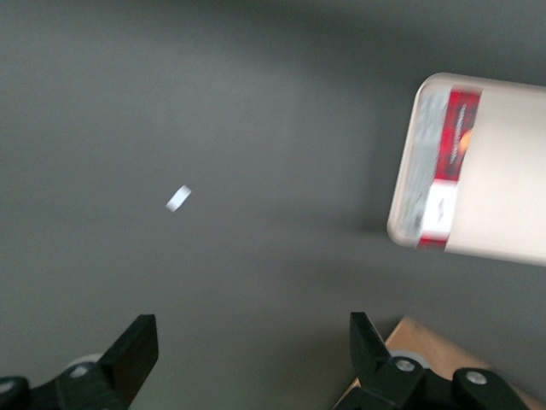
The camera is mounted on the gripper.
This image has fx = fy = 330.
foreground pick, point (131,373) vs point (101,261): point (131,373)
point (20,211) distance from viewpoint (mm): 573
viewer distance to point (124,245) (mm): 582
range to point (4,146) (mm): 550
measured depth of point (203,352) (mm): 624
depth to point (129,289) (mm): 599
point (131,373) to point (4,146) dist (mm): 606
